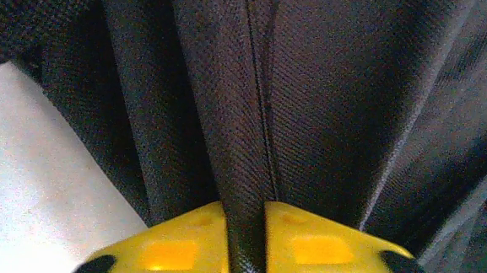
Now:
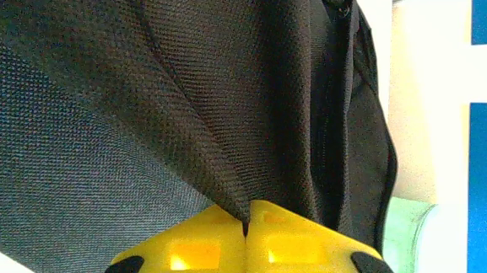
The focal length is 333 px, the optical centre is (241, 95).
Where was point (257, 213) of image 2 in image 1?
on the gripper
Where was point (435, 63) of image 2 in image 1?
out of view
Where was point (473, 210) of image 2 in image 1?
out of view
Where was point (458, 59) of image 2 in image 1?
out of view
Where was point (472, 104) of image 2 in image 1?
out of view
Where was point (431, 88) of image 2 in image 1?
out of view
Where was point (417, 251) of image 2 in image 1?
out of view
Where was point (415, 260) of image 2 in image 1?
out of view
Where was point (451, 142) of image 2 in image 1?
out of view
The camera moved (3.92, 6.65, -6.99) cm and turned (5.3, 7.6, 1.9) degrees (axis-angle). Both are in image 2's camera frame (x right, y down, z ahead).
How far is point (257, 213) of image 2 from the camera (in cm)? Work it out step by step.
In image 1: it moves with the camera, so can't triangulate
Depth ≈ 8.2 cm
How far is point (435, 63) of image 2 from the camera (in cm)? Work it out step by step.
In image 1: out of view, so can't triangulate
Depth ≈ 66.6 cm
